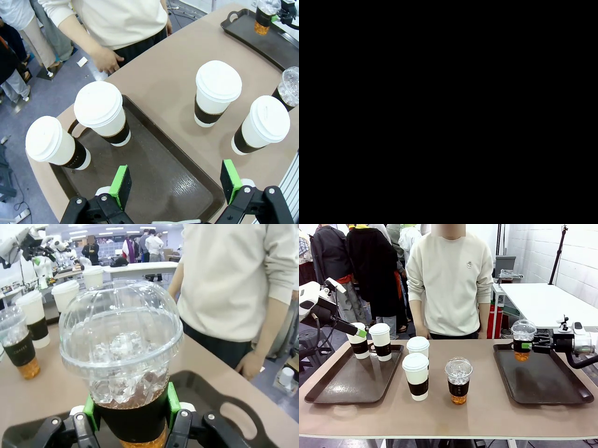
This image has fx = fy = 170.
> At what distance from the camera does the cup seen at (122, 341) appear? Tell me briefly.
3.3 inches or so.
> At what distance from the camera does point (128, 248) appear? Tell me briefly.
208.1 inches or so.
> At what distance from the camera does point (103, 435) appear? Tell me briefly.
9.1 inches or so.
